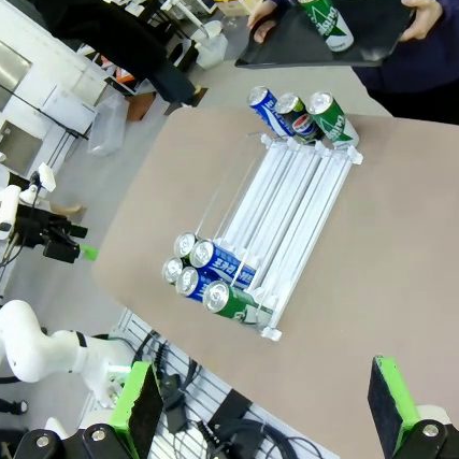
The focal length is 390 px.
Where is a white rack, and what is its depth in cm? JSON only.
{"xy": [270, 227], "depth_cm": 77.5}
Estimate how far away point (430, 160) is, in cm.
64.1
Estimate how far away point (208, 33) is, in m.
2.87
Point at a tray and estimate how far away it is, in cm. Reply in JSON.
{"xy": [375, 15], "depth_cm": 62.4}
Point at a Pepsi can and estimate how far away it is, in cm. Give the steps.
Pixel: (261, 100)
Opposite edges: (251, 89), (293, 134)
Size in the image = √((293 - 251)² + (134 - 89)²) = 62 px
Actual size ≈ 13.1 cm
Depth = focal length × actual size / size in the image = 390 × 13.1 / 62 = 82.4 cm
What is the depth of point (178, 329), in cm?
82.3
